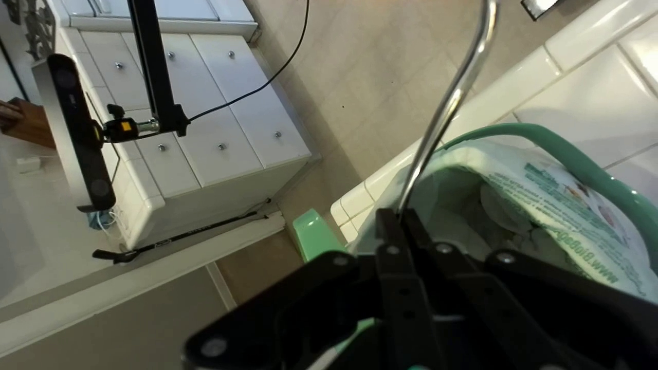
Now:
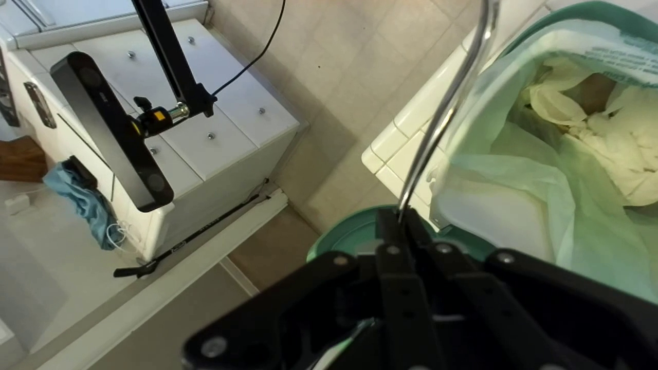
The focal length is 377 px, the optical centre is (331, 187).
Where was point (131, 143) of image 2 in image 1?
[87, 146]
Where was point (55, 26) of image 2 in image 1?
[110, 15]
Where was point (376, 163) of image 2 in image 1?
[341, 217]
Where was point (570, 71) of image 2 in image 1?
hidden
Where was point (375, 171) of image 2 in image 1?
[340, 224]
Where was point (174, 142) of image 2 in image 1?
[183, 144]
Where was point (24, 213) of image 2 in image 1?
[32, 174]
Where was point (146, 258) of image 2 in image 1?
[128, 246]
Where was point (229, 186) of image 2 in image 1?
[227, 197]
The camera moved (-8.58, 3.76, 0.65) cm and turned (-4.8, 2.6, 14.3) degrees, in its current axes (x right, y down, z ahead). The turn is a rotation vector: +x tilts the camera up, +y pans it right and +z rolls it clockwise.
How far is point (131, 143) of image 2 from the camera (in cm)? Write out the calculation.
Match in image 1: (87, 146)
Lens distortion: small
With the camera's turn undone = (87, 146) rotated by (4.8, -2.6, -14.3) degrees = (54, 179)
Disparity in x = 54 - 131 = -77 px
Pixels from centre = 54 - 331 = -277 px
Depth = (focal length * move right - pixels from centre * move ahead) / disparity = (377 * (-8.58) - (-277) * 0.65) / (-77) = (-3234.66 - (-180.05)) / (-77) = -3054.61 / (-77) = 39.7 cm
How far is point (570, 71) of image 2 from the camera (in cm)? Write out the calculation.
Match in image 1: hidden, so can't triangulate
Depth: about 42.4 cm
